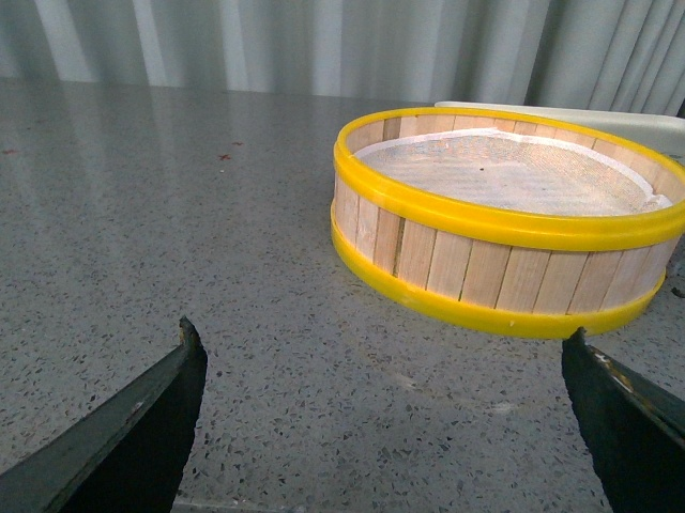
Tell me the distance between the camera and the spot at pixel (633, 347).
Answer:
217 millimeters
What is the distance between the camera and the spot at pixel (604, 277)?
Answer:
205 millimeters
Roughly how far is the spot at pixel (659, 217) from the spot at pixel (401, 407) in the actual scene?
Answer:
150 millimeters
Check whether the distance from the camera to the spot at pixel (401, 407) exceeds 390 millimeters. Answer yes or no.
Answer:
no
Compute the depth of the spot at pixel (108, 431) in camera coordinates.
Answer:
68 millimeters
The spot at pixel (292, 182) — depth?
Answer:
388 millimeters
Figure out whether the spot at pixel (217, 422) or the spot at pixel (659, 217) is nearer the camera.
Answer:
the spot at pixel (217, 422)
